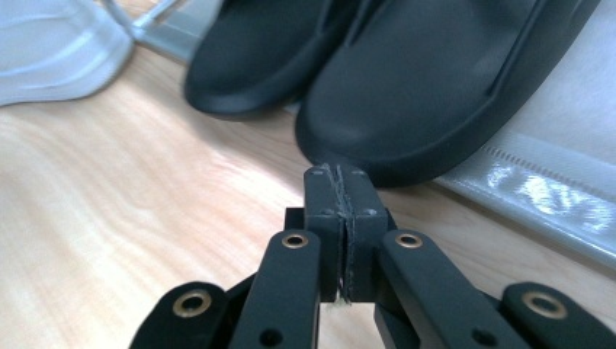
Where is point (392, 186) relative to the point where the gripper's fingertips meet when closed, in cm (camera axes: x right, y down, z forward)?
(2.7, -0.1, 1.9)

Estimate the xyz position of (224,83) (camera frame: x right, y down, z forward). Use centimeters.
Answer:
(-4.7, -5.1, 17.9)

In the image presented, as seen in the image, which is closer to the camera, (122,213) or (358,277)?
(358,277)

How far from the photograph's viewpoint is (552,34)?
139 millimetres

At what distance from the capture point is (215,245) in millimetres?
170

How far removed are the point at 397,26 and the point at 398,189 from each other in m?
0.087

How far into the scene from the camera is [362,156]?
133 mm

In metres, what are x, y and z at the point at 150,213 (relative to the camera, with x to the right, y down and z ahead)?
(-0.096, 0.024, 0.193)

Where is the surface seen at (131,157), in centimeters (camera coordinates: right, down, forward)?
(-12.4, -1.2, 22.2)

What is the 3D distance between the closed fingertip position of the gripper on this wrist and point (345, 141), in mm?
33

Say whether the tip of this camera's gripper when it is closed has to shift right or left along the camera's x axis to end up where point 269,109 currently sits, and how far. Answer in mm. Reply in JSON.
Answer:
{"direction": "left", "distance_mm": 30}

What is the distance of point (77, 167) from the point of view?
23.1 centimetres

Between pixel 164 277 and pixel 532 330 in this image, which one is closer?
pixel 532 330

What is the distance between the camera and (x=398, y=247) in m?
0.069

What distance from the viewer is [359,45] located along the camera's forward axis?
16.8 cm

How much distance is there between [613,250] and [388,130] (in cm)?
9.8

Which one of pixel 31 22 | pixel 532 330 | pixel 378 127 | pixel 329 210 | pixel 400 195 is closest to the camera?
pixel 532 330

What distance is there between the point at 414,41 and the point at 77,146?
0.829 ft

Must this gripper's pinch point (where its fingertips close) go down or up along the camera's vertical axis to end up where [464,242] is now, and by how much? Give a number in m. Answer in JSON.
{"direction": "down", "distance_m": 0.024}

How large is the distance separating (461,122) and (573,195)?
0.060m

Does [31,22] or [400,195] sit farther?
[31,22]

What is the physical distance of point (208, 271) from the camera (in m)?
0.164

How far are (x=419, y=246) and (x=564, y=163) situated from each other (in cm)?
12.0

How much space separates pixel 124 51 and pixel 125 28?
3.0 centimetres

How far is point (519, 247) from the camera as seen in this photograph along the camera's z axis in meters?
0.133

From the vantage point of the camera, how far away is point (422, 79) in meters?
0.144

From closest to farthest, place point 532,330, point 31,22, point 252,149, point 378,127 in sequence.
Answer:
point 532,330, point 378,127, point 252,149, point 31,22
